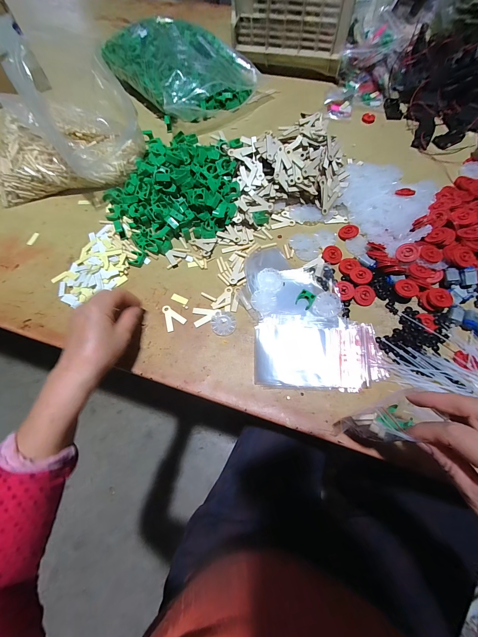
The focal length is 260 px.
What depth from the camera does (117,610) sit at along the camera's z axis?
29.50 inches

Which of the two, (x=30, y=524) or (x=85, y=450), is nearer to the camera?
(x=30, y=524)

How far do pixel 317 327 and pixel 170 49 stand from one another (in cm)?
67.4

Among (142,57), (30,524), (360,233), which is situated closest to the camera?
(30,524)

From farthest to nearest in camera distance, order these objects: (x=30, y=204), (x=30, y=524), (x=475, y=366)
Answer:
(x=30, y=204) → (x=475, y=366) → (x=30, y=524)

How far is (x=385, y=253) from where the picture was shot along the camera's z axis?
0.42 meters

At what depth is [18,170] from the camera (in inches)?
18.38

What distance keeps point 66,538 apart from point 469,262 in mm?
1238

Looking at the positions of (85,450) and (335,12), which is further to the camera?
(85,450)

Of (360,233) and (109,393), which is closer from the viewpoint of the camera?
(360,233)

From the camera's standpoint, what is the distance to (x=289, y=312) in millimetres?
392

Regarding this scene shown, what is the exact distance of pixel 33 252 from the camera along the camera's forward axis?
45.6 cm

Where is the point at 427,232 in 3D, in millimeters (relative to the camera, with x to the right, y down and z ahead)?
(302, -137, 409)

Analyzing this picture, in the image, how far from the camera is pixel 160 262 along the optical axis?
0.44 metres

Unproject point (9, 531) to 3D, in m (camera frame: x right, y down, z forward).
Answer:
(-0.212, 0.197, 0.237)

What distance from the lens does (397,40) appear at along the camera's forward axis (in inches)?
22.57

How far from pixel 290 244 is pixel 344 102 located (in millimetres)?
417

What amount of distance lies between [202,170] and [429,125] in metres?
0.48

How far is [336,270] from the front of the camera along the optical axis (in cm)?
42.6

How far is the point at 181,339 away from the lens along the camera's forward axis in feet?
1.27

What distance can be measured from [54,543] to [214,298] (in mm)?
956

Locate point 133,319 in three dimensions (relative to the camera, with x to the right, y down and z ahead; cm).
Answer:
(-14.5, 0.1, 35.1)

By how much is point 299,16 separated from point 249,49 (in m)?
0.13
